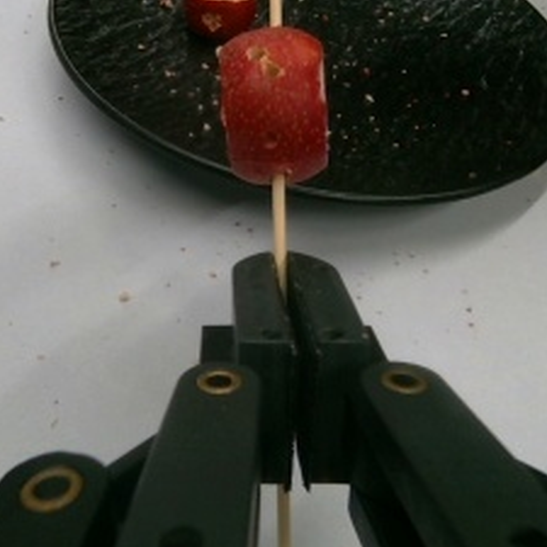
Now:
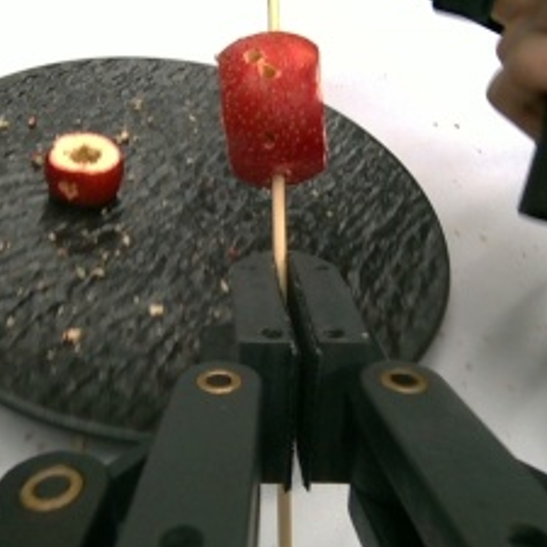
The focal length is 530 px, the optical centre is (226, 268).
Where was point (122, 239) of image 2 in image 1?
hidden
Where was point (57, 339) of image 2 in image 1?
hidden
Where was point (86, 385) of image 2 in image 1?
hidden
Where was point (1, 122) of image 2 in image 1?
out of view
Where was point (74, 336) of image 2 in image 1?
hidden
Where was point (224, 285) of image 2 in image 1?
[368, 97]
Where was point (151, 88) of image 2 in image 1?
out of view
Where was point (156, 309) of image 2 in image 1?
hidden
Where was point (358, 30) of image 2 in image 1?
out of view
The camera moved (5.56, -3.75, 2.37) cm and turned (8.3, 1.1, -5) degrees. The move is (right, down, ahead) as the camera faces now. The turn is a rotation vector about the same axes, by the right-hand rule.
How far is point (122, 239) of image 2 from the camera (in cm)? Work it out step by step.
In image 1: hidden, so can't triangulate
Depth ≈ 19.6 cm
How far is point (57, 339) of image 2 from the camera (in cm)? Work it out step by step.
In image 1: hidden, so can't triangulate
Depth ≈ 15.5 cm
